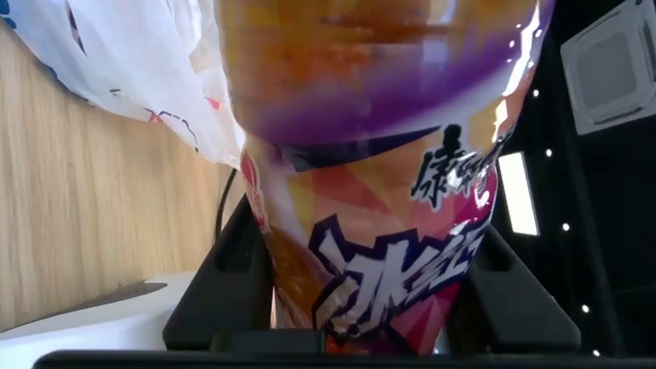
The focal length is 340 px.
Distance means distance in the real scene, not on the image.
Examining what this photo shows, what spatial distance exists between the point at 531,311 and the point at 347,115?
0.187 ft

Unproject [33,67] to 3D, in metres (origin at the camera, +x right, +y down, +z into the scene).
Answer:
(-0.126, -0.050, 0.143)

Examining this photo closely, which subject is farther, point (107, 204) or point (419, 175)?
point (107, 204)

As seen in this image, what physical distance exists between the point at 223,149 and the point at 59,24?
0.350 feet

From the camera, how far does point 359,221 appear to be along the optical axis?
65mm

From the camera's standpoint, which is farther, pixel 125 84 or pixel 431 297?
pixel 125 84

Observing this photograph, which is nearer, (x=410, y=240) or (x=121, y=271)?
(x=410, y=240)

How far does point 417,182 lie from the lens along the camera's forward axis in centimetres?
6.1

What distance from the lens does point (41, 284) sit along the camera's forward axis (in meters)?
0.134

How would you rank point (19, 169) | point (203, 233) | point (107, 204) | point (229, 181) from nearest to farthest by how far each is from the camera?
point (19, 169)
point (107, 204)
point (203, 233)
point (229, 181)

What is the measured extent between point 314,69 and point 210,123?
0.171 m

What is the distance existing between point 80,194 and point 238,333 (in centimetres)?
14.8

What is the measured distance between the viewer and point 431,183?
0.062 m

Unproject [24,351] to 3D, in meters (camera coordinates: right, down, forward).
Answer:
(-0.086, 0.048, 0.095)

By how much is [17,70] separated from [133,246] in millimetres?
104

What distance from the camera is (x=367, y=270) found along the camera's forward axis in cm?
7.0

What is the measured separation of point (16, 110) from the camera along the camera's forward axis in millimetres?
136

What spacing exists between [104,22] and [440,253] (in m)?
0.160

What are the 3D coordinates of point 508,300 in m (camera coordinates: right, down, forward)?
(0.040, 0.025, 0.072)

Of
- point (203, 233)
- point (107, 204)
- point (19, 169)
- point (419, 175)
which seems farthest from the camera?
point (203, 233)

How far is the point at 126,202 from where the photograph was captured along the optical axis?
19.6 centimetres

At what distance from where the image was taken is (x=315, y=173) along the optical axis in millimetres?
61

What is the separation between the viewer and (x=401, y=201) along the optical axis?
0.063 m
